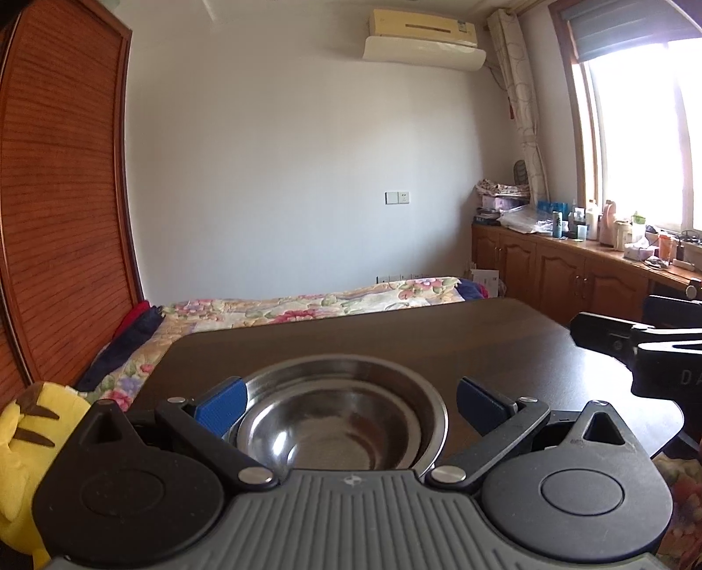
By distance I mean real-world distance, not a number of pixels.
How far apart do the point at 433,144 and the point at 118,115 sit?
1.93m

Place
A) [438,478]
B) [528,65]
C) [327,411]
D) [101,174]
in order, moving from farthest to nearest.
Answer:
[528,65] > [101,174] > [327,411] > [438,478]

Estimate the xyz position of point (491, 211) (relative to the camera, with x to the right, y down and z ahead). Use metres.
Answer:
(0.913, -0.654, 2.037)

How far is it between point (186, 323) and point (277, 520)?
1317 millimetres

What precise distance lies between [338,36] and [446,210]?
150.4cm

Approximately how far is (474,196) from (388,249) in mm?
765

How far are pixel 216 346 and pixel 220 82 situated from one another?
81.69 inches

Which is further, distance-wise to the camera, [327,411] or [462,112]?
[462,112]

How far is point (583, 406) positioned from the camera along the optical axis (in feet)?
0.97

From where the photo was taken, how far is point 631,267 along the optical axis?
0.96 m

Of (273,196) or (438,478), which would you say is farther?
(273,196)

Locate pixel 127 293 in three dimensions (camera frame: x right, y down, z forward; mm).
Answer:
(-922, -58, 1086)

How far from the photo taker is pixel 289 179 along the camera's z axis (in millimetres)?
1987

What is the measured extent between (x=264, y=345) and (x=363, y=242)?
70.04 inches

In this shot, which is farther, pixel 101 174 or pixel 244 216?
pixel 244 216

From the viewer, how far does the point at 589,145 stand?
140.8 cm

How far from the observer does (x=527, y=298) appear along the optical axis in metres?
1.74

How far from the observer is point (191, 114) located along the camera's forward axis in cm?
171.4

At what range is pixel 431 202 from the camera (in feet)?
7.15

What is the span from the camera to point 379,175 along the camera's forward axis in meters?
2.07

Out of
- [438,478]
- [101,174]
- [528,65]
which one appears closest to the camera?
[438,478]

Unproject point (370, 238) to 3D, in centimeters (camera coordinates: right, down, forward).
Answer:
(9.1, -46.4, 219.8)

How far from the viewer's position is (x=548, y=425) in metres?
0.08
